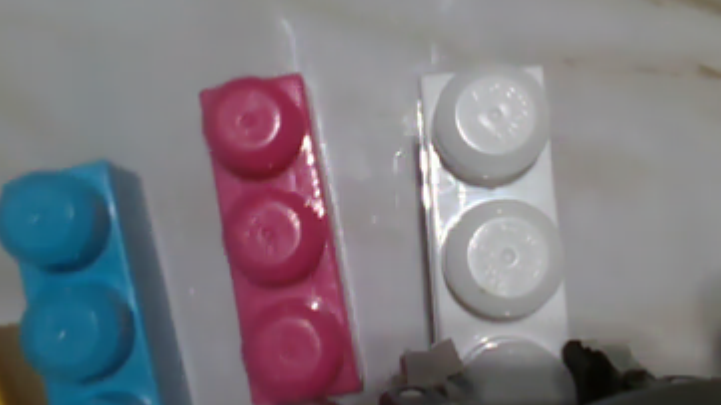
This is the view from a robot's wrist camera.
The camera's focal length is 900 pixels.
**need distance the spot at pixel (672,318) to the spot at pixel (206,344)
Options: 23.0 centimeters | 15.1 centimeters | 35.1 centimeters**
15.1 centimeters

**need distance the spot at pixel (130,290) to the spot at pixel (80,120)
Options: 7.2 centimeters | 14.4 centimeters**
7.2 centimeters

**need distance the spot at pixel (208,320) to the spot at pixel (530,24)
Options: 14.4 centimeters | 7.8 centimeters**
14.4 centimeters

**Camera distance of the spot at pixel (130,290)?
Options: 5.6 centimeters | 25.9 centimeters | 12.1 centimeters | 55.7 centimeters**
25.9 centimeters

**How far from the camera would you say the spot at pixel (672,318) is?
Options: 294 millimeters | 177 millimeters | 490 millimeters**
294 millimeters

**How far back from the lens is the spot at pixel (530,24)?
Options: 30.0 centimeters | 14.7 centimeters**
30.0 centimeters

